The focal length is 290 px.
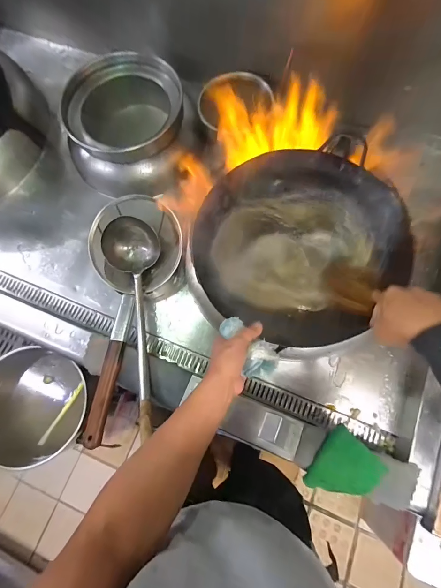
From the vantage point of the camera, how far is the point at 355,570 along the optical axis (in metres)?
1.131

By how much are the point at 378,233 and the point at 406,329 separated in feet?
1.075

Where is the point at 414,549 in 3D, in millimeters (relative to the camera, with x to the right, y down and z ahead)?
(586, 775, 872)

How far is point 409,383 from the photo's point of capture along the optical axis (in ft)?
2.162

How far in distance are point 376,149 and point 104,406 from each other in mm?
793

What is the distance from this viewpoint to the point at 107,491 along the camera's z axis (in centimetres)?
34.4

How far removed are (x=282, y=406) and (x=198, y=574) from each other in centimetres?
42.0

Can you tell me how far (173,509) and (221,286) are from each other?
0.391m

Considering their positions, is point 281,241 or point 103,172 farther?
point 103,172

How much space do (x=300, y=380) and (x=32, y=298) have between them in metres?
0.755

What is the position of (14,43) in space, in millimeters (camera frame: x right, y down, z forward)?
(-664, -807, 927)

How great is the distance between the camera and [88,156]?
0.783 metres

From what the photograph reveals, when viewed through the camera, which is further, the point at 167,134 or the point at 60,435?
the point at 60,435

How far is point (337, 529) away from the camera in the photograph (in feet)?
3.849

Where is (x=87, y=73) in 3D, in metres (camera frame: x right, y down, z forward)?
(-0.332, -0.550, 0.719)

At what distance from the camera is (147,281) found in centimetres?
71.4

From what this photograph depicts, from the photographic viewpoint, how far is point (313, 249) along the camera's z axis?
0.702 m

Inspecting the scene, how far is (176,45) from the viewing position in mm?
855

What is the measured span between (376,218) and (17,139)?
979 mm

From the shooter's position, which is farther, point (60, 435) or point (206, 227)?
point (60, 435)

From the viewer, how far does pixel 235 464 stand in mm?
619

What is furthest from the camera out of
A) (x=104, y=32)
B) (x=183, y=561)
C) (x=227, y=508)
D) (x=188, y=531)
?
(x=104, y=32)

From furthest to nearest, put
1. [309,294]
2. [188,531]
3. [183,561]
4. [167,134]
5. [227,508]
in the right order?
[167,134]
[309,294]
[227,508]
[188,531]
[183,561]
